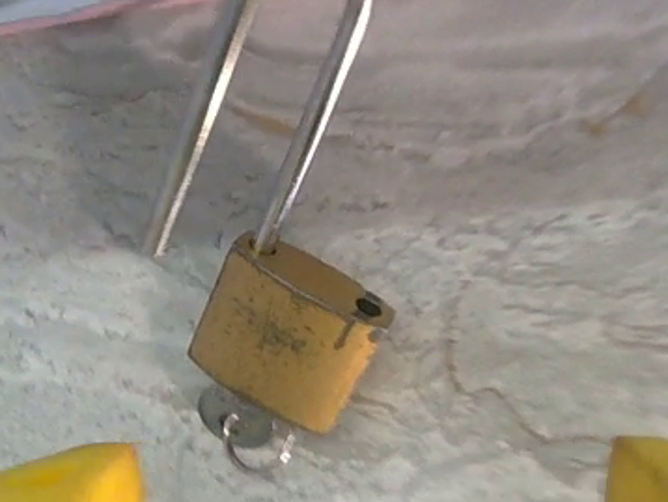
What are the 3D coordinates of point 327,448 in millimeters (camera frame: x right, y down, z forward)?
(-1, 38, 142)

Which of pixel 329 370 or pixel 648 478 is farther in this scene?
pixel 329 370

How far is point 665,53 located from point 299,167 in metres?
0.07

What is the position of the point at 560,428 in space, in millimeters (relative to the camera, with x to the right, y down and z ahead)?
(41, 32, 131)

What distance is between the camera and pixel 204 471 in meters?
0.15

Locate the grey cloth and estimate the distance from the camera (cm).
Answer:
(650, 223), 12.4 cm

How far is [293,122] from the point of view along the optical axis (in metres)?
0.14

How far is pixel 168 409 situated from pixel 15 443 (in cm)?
3.6

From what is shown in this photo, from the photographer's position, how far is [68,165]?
0.15 meters

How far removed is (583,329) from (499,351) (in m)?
0.01

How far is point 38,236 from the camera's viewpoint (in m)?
0.15

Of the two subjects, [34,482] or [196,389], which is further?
[196,389]

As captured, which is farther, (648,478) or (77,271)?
(77,271)

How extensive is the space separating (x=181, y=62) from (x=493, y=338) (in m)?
0.08

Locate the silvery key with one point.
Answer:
[245, 430]

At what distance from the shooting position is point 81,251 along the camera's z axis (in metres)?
0.15

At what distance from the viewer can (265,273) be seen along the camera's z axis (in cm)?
12.2

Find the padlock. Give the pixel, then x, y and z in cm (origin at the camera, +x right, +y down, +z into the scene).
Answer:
(290, 351), at (-0.7, 1.7, 12.5)

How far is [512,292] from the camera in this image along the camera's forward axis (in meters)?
0.13

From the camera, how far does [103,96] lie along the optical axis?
0.477ft
